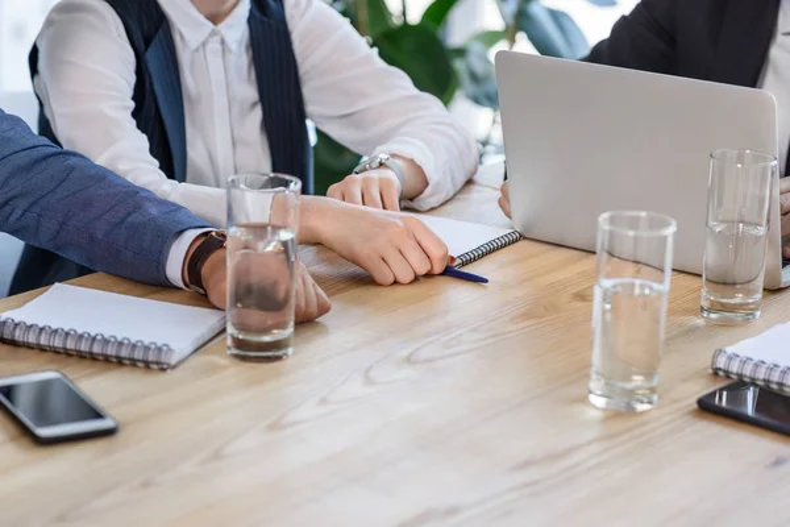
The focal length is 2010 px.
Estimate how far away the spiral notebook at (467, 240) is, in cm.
194.2
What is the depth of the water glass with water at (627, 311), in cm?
150.2
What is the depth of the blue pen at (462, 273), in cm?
181.5
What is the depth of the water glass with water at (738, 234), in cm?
170.2
